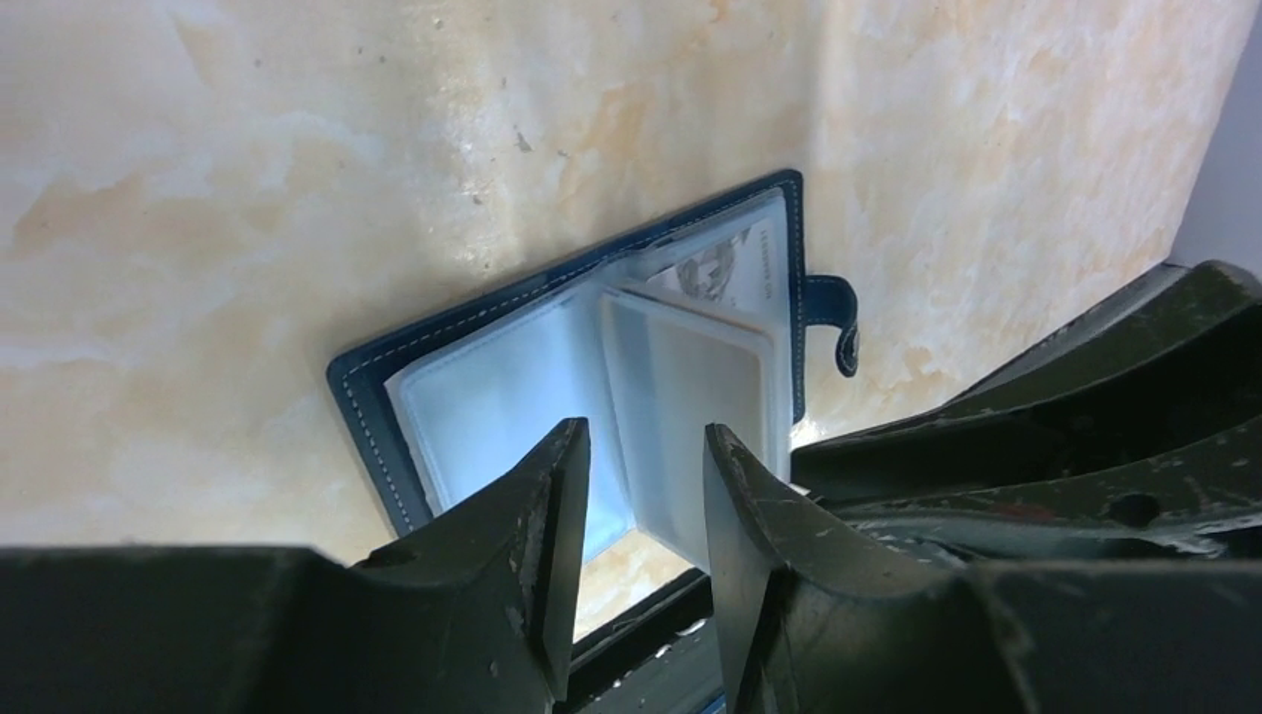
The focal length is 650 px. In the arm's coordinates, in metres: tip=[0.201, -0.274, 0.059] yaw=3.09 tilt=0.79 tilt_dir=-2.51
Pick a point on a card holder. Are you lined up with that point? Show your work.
Card holder: at (642, 338)
Where the gripper would land, going straight down: (555, 384)
Offset right in the image ≈ 0.015 m
Offset up in the image ≈ 0.016 m
Image right, in the arm's axes = (cos(yaw), sin(yaw)) = (cos(3.09), sin(3.09)) = (-0.999, 0.052)
Image up, in the arm's axes = (-sin(yaw), cos(yaw)) = (-0.052, -0.999)
Move = offset right · image right + offset up · image up = 0.015 · (-0.999, 0.052) + 0.016 · (-0.052, -0.999) = (-0.016, -0.015) m
New position = tip + move = (0.201, -0.274) + (-0.016, -0.015) = (0.185, -0.289) m
Distance to move = √((-0.016)² + (-0.015)²) = 0.022 m
Lined up (within 0.02 m)? 0.022 ≥ 0.02, so no
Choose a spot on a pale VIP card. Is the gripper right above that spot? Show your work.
Pale VIP card: at (729, 275)
Where the gripper would land, going straight down: (555, 384)
Offset right in the image ≈ 0.062 m
Offset up in the image ≈ 0.020 m
Image right, in the arm's axes = (cos(yaw), sin(yaw)) = (cos(3.09), sin(3.09)) = (-0.999, 0.052)
Image up, in the arm's axes = (-sin(yaw), cos(yaw)) = (-0.052, -0.999)
Move = offset right · image right + offset up · image up = 0.062 · (-0.999, 0.052) + 0.020 · (-0.052, -0.999) = (-0.063, -0.017) m
New position = tip + move = (0.201, -0.274) + (-0.063, -0.017) = (0.138, -0.291) m
Distance to move = √((-0.063)² + (-0.017)²) = 0.065 m
Lined up (within 0.02 m)? 0.065 ≥ 0.02, so no
